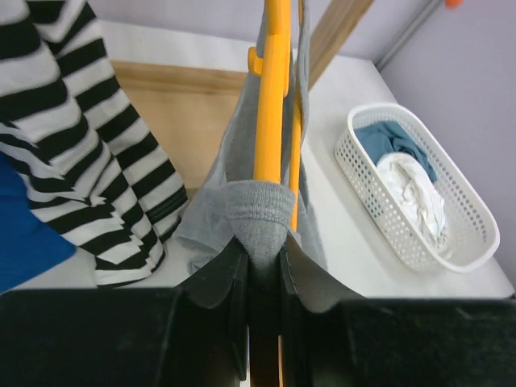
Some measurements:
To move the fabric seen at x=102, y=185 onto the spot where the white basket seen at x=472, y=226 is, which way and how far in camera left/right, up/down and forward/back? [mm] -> right: 595 mm, down: 75 mm, forward: 328 mm
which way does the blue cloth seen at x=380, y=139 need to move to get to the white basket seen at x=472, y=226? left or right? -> right
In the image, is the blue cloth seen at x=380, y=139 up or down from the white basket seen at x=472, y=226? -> up
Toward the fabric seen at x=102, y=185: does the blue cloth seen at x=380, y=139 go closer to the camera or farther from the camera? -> closer
